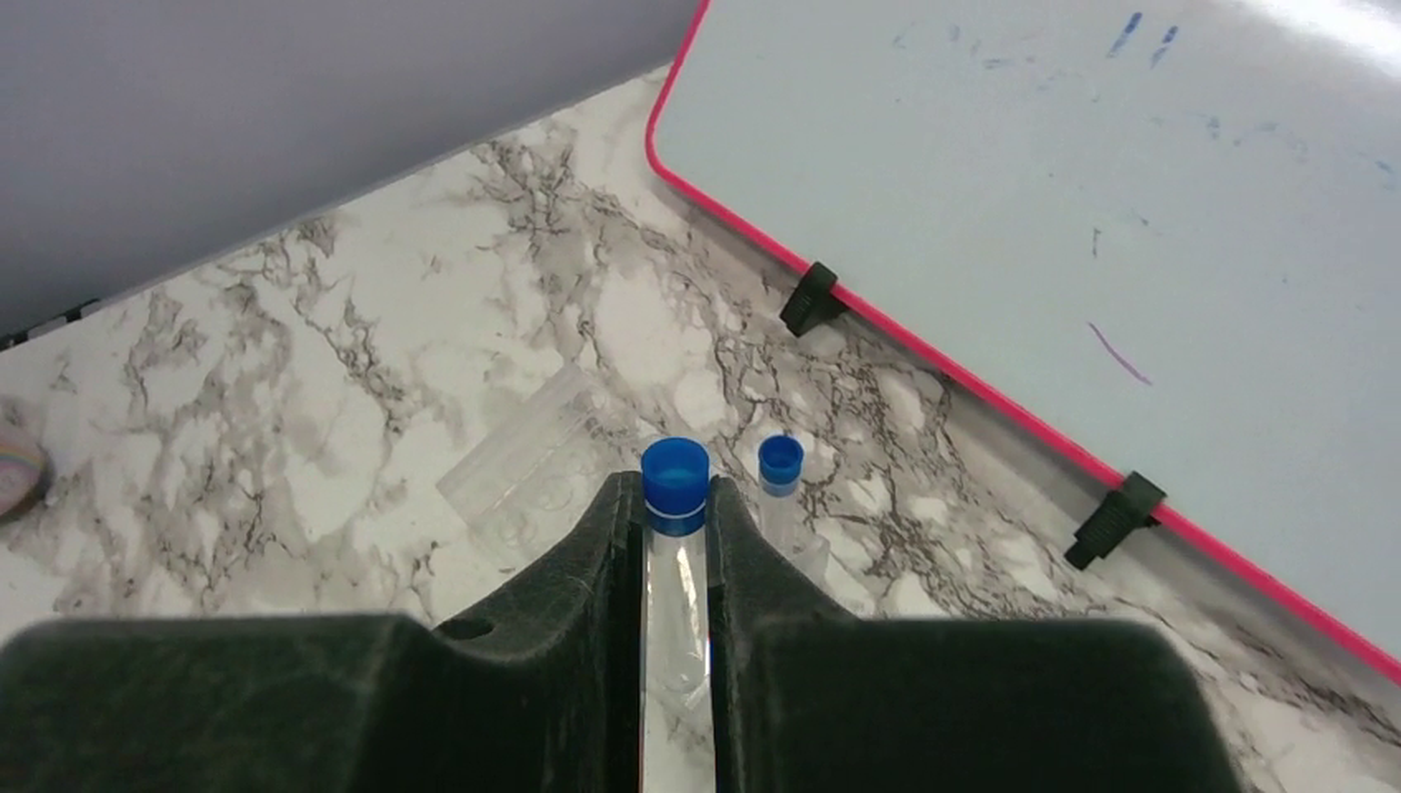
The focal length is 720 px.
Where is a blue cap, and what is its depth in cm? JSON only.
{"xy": [673, 458], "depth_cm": 13.3}
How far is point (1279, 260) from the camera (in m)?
0.226
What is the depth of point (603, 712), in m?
0.080
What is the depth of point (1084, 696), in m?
0.031
